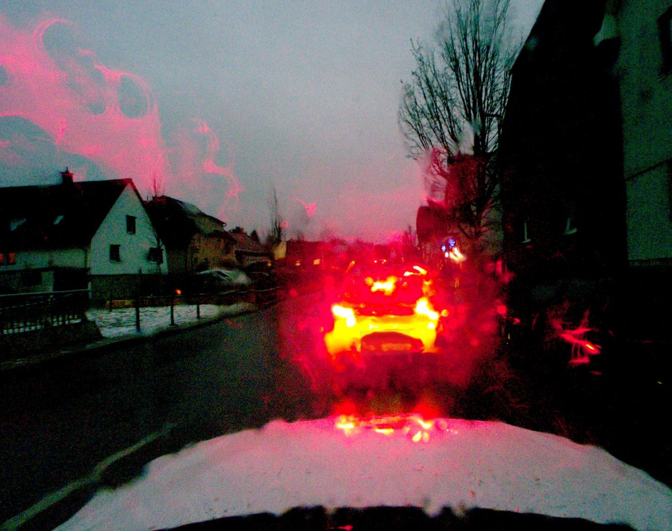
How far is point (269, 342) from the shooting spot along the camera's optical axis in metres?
8.71

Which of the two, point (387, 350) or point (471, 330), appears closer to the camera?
point (387, 350)

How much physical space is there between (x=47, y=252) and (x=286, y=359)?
30193 mm

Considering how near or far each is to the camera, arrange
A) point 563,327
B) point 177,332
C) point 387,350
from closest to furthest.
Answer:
point 563,327
point 387,350
point 177,332

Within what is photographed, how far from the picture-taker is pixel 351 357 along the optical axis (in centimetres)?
596

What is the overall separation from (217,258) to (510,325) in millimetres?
51642

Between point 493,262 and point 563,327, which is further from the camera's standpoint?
point 493,262

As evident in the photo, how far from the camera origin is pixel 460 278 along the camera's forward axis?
25607 mm

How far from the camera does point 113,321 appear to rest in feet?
47.1

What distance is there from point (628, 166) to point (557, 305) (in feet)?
22.2

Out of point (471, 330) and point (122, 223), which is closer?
point (471, 330)

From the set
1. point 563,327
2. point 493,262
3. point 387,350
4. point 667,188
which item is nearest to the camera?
point 563,327

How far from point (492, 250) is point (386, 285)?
1885 cm

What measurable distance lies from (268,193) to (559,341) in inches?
913

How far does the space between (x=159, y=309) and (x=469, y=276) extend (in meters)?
19.8

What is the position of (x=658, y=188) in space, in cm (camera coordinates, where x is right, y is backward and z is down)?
(674, -749, -159)

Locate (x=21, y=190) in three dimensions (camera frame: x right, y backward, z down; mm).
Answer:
(-25631, -35171, -6101)

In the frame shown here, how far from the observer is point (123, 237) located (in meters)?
32.7

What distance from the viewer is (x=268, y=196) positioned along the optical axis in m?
25.5

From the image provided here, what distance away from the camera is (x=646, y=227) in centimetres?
797

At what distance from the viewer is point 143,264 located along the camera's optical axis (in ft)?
114

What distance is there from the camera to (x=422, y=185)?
410 inches

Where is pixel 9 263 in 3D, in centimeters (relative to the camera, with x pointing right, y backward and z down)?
(-2350, -3109, -13)
